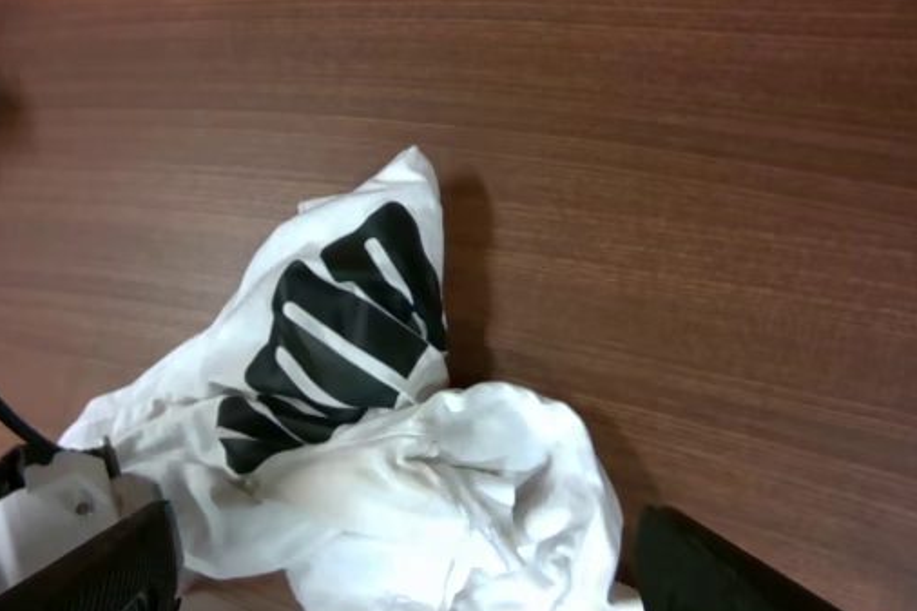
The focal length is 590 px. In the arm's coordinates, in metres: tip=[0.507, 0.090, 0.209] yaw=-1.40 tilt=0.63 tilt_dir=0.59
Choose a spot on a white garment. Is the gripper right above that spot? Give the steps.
White garment: pixel (419, 495)
Going straight down, the gripper lands at: (537, 445)
Error right in the picture: about -0.052 m
Error up in the picture: about -0.023 m
Picture right, in the arm's axes = (cos(yaw), sin(yaw)) = (cos(-1.40), sin(-1.40)) = (0.170, -0.985)
Picture up, in the arm's axes = (-sin(yaw), cos(yaw)) = (0.985, 0.170)
Move = error right * picture right + error up * picture up = -0.052 * (0.170, -0.985) + (-0.023) * (0.985, 0.170) = (-0.031, 0.047) m
Goal = tip + move = (0.507, 0.090) + (-0.031, 0.047) = (0.476, 0.137) m
Length of the move = sqrt((-0.031)^2 + 0.047^2) = 0.056 m
Lined up (within 0.02 m)? 0.056 >= 0.02, so no
